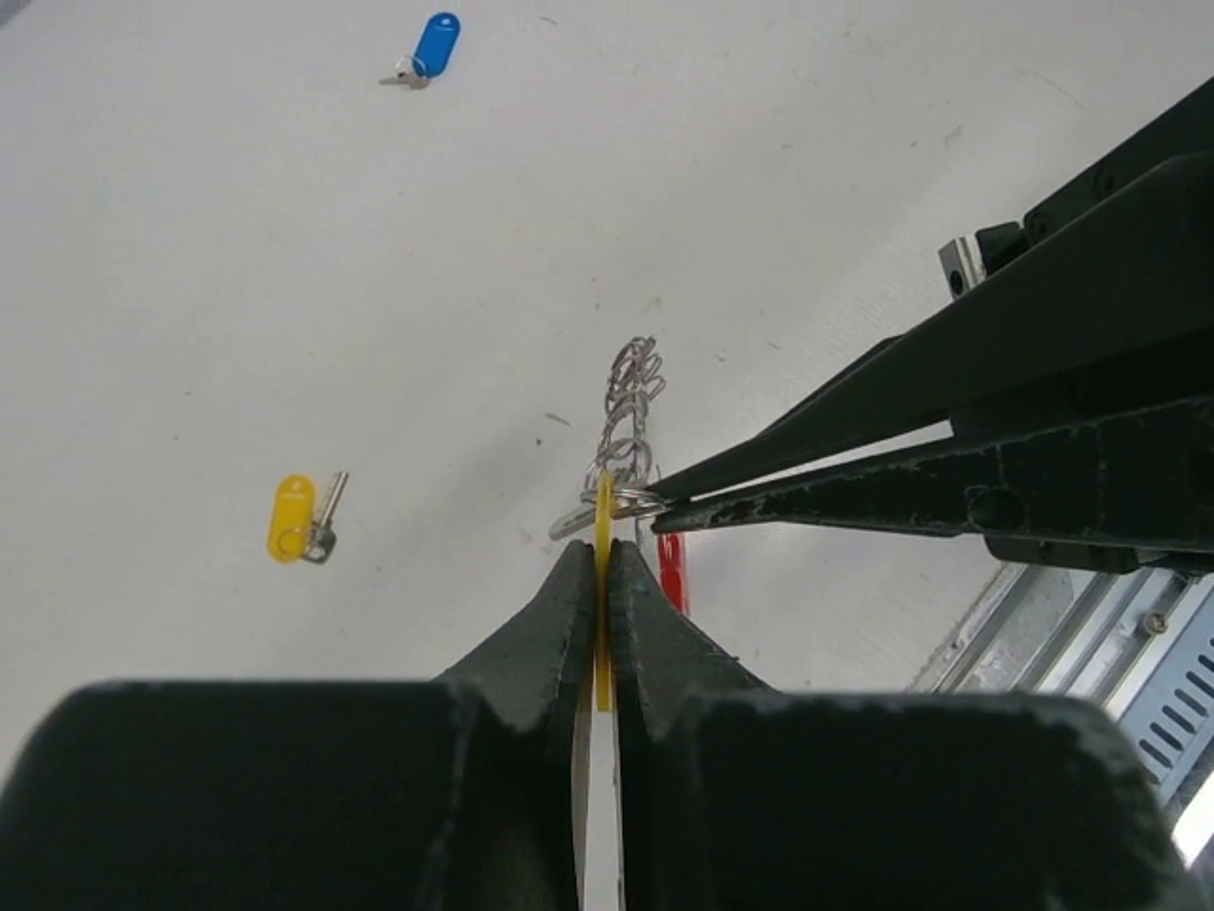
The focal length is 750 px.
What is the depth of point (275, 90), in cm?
47.2
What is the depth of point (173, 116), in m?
0.47
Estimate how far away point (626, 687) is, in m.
0.08
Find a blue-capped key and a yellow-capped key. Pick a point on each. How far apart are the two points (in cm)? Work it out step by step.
Blue-capped key: pixel (423, 65), depth ≈ 46.4 cm
Yellow-capped key: pixel (289, 541), depth ≈ 40.6 cm
Gap in the image plane ≈ 29.9 cm
Depth gap = 46.4 − 40.6 = 5.8 cm
Straight-line distance = √(gap in the image plane² + depth gap²) = √(29.9² + 5.8²) = 30.5 cm
